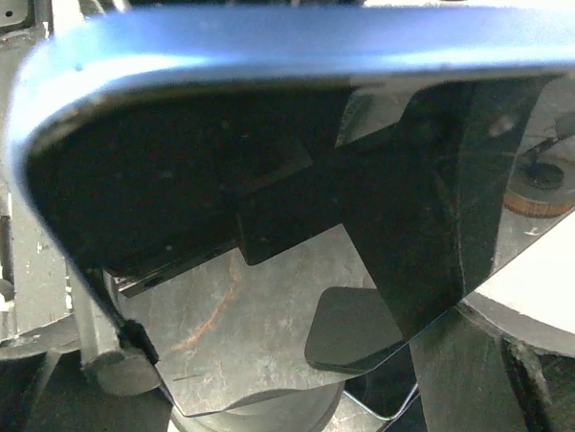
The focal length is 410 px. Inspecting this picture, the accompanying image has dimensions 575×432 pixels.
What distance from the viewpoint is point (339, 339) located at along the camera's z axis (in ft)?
0.345

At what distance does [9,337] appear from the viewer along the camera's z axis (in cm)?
29.4

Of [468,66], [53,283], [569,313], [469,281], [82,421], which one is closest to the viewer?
[468,66]

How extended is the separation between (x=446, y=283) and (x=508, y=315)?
0.014 meters

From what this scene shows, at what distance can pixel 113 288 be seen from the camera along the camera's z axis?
6.9cm

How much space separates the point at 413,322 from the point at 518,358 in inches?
1.54

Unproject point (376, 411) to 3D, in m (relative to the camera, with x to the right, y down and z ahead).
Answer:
(0.059, 0.129, 0.270)

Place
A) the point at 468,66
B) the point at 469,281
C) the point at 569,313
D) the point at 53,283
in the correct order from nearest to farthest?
the point at 468,66
the point at 469,281
the point at 569,313
the point at 53,283

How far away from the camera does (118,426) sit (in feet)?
0.286

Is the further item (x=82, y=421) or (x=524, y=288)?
(x=524, y=288)

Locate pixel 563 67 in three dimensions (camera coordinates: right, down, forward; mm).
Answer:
(36, -19, 52)

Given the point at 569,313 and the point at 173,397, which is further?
the point at 569,313

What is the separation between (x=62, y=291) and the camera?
30.2 cm

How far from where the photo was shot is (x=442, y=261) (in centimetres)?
8.8

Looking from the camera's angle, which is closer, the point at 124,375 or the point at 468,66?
the point at 468,66

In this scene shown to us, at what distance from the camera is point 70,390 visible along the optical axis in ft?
0.228

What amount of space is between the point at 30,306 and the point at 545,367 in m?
0.331

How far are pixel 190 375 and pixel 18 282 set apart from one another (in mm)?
268

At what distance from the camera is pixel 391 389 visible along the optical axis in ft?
0.894

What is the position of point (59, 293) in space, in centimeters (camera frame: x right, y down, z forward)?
(-16.4, 5.6, 30.2)

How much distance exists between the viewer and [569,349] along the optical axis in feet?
0.214

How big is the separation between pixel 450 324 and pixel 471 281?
0.040 feet
